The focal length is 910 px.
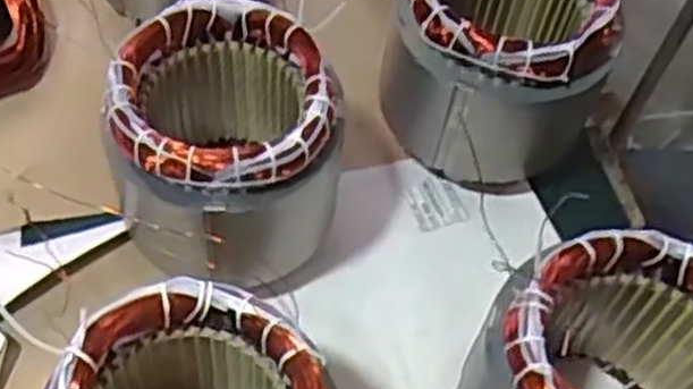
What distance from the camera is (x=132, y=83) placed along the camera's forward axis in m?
0.562

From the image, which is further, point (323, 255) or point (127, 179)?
point (323, 255)

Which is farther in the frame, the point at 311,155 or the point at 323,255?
the point at 323,255

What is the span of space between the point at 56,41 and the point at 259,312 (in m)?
0.379

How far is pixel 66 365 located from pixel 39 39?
1.219 feet

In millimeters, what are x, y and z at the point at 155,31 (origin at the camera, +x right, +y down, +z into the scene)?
(-126, -108, 584)

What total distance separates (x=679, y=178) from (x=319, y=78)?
1076mm

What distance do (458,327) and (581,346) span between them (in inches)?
3.16

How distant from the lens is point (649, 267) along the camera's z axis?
52.8 centimetres

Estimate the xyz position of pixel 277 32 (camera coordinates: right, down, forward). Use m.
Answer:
(-0.046, -0.107, 0.589)

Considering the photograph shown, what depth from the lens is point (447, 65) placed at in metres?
0.613

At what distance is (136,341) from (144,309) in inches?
1.17

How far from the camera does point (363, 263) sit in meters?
0.678

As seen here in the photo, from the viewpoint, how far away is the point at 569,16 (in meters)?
0.674

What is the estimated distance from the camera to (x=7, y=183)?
0.692m

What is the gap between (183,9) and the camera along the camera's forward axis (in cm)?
58.4

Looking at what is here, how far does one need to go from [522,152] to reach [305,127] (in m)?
0.196

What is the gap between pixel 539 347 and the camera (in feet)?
1.572

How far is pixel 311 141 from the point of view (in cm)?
54.1

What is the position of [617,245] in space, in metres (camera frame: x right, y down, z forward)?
(0.148, 0.027, 0.524)

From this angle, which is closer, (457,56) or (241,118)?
(457,56)
